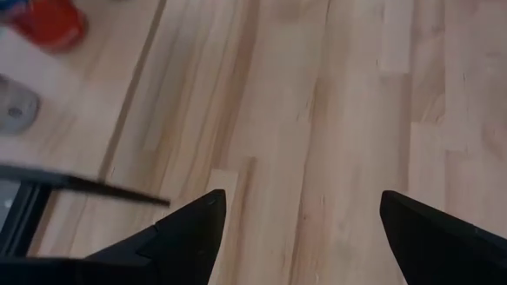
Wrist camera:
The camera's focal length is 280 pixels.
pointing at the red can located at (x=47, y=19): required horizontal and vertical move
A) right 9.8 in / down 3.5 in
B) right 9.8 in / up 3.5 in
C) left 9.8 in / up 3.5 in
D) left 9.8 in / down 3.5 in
C
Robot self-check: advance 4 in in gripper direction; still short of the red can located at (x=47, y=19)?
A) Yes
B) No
A
